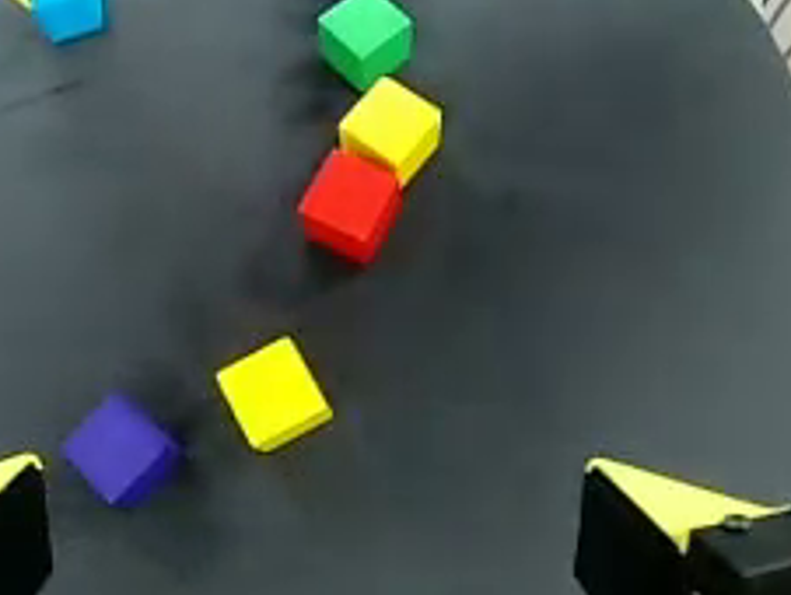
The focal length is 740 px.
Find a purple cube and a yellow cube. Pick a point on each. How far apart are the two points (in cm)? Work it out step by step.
Purple cube: at (117, 446), depth ~ 25.4 cm
Yellow cube: at (271, 393), depth ~ 25.8 cm
Offset in the image plane ~ 6.1 cm
Depth offset = 25.8 - 25.4 = 0.4 cm
Straight-line distance = sqrt(offset in the image plane**2 + depth offset**2) = sqrt(6.1**2 + 0.4**2) = 6.1 cm
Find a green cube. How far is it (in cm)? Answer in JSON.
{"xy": [365, 29], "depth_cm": 31.3}
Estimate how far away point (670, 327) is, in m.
0.276
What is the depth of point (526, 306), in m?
0.288
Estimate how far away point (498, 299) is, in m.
0.290
